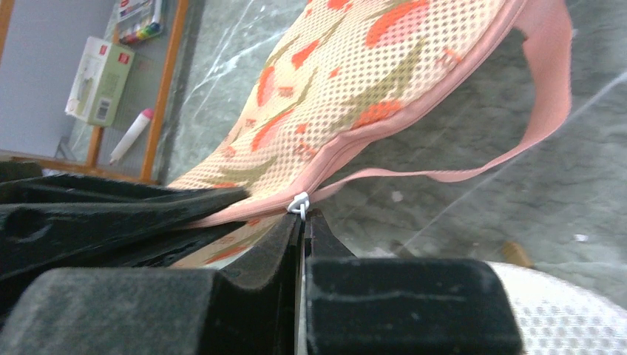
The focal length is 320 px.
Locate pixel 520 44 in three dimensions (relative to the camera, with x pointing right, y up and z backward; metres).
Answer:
(0.117, 0.076, -0.185)

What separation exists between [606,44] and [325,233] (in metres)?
0.176

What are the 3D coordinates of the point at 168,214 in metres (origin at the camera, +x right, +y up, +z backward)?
(-0.055, -0.014, -0.116)

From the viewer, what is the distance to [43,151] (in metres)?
0.608

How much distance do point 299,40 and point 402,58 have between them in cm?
8.0

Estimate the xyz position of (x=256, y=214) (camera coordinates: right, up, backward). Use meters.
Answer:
(-0.027, -0.016, -0.138)

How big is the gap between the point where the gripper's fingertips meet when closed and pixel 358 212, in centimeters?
8.7

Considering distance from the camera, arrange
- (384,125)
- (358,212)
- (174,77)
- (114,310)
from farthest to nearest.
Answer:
(174,77), (358,212), (384,125), (114,310)

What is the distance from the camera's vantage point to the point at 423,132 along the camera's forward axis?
21.1cm

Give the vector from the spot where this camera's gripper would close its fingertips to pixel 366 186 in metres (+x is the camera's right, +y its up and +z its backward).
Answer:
(0.039, 0.011, -0.080)

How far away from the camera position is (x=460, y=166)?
19.4cm

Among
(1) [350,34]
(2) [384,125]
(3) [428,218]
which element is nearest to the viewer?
(2) [384,125]

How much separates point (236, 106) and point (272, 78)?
15.7 cm

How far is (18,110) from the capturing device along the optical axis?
55.1 cm

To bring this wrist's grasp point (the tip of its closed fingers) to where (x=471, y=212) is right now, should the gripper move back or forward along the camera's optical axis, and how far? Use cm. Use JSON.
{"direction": "forward", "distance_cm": 3.8}

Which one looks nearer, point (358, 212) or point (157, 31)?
point (358, 212)

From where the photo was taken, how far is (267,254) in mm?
89

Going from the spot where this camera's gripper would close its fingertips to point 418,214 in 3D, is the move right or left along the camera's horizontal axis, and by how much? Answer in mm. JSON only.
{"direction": "right", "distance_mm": 69}

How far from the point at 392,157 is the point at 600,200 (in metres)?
0.112

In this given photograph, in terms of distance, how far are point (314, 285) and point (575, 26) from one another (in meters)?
0.216

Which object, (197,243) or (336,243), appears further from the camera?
(197,243)

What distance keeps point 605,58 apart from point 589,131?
38 mm

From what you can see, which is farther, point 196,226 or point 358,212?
point 358,212

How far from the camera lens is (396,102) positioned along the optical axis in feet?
0.406

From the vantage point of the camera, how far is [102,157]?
18.13 inches

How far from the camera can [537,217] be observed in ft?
0.552

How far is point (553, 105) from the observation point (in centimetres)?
16.6
